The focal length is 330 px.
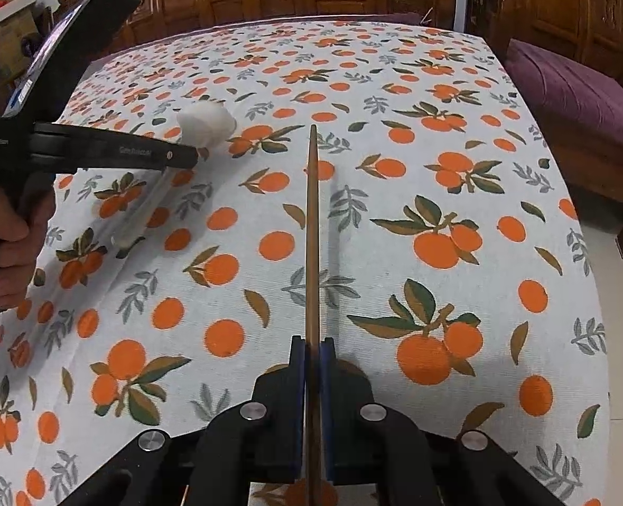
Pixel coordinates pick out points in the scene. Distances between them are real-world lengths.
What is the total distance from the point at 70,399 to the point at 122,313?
0.066 m

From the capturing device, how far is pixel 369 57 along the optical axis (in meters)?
0.364

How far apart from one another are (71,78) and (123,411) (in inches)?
6.85

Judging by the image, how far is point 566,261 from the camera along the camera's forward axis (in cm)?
16.2

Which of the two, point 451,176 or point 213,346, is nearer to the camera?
point 213,346

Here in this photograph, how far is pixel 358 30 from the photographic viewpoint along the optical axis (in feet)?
1.501

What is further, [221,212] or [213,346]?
[221,212]

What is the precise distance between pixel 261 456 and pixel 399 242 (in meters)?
0.142

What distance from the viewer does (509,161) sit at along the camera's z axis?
22.1 centimetres

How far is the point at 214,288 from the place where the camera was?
0.176 metres

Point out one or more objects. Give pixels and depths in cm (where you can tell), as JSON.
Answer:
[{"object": "purple-cushioned bench", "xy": [589, 102]}, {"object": "brown wooden chopstick", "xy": [313, 229], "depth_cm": 15.7}]

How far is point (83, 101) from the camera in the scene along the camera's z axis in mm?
450

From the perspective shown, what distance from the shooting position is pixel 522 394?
0.399 feet

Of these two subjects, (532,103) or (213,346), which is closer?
(213,346)

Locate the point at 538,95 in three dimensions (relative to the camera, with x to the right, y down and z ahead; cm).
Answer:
(48.5, -34.6, 51.5)

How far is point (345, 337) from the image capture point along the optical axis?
0.152 m

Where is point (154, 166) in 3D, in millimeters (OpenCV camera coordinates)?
(-92, -52, 171)

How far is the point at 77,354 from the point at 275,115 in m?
0.253
